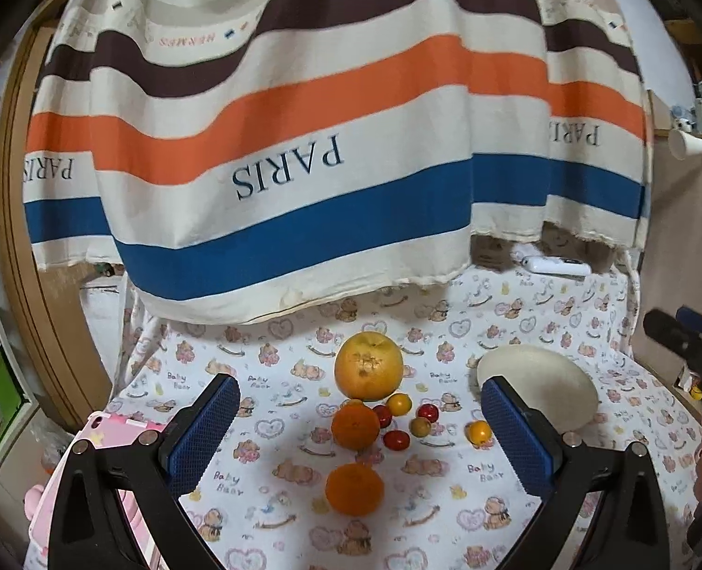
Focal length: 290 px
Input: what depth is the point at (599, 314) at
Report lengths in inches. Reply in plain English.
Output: Its depth is about 16 inches.
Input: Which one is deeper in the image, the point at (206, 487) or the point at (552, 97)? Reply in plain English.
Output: The point at (552, 97).
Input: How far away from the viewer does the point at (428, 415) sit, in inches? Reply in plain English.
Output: The depth is 12 inches.
